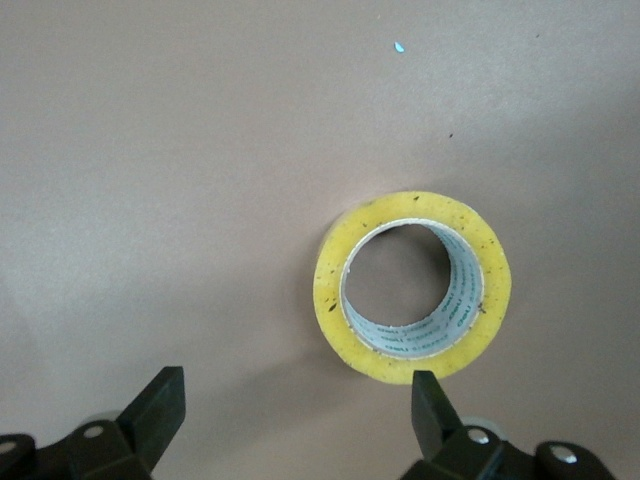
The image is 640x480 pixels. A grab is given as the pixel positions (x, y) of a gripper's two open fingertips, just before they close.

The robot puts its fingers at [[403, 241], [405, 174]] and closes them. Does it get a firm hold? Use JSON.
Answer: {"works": true}

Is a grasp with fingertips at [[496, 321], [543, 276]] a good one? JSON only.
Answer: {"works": false, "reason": "finger_hits_object"}

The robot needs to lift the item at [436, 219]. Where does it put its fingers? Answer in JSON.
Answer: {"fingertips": [[429, 252], [477, 205]]}

